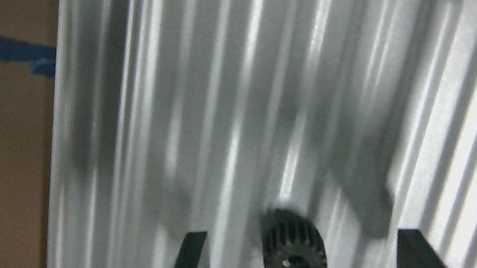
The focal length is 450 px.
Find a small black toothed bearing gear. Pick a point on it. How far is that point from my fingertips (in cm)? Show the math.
Where the fingertips would meet: at (301, 251), depth: about 16.0 cm
Small black toothed bearing gear: at (293, 246), depth: about 14.7 cm
Forward = object depth - fingertip depth = 14.7 - 16.0 = -1.3 cm
Right of the fingertips: about -0.4 cm
Down from the fingertips: about -0.6 cm
Straight-line distance = sqrt(forward^2 + right^2 + down^2) = sqrt((-1.3)^2 + (-0.4)^2 + (-0.6)^2) = 1.5 cm
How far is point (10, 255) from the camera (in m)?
0.163
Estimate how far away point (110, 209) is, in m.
0.157
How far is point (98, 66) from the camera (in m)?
0.142
